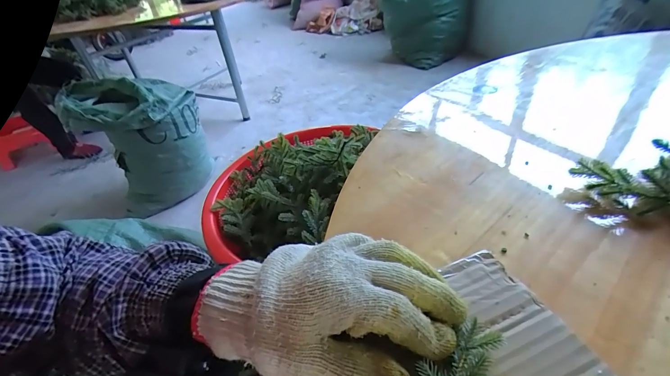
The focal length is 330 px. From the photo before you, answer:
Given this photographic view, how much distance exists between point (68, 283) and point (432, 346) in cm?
29.5

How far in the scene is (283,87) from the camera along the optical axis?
93.04 inches

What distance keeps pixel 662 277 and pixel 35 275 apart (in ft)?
1.524

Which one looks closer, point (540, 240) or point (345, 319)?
point (345, 319)

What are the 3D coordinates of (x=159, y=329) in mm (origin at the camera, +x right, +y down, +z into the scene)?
(-128, 104, 238)

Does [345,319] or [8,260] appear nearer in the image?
[345,319]

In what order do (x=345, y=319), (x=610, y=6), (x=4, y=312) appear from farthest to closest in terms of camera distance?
(x=610, y=6) → (x=4, y=312) → (x=345, y=319)

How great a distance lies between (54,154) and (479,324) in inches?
92.90

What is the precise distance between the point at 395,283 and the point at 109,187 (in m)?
2.031

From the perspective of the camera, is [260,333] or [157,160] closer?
[260,333]

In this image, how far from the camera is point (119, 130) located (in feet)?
3.868

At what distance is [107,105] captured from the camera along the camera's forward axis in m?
1.184

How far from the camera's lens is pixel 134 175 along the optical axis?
1388 mm

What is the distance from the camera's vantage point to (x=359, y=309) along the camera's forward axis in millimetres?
188

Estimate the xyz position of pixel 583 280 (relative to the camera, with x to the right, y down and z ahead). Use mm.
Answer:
(187, 70, 246)

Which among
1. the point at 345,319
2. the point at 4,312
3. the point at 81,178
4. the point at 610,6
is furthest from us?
the point at 81,178

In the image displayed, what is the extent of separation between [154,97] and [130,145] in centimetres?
21.8

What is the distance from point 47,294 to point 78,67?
2.454 metres

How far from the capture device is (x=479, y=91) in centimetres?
51.9

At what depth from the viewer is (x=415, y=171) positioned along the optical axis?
14.57 inches

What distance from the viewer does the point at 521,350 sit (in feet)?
0.676

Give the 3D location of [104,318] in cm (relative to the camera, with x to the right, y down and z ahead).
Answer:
(-17.5, 10.0, 24.8)

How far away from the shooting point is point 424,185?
0.349 meters
